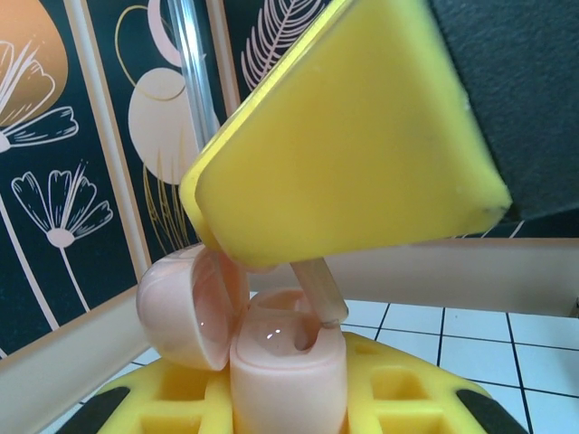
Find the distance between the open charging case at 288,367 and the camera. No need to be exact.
~56 mm.
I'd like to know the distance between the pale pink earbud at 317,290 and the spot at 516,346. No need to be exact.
~589 mm.
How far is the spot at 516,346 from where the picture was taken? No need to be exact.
~526 mm.
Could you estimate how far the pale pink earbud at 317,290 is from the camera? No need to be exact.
~73 mm.
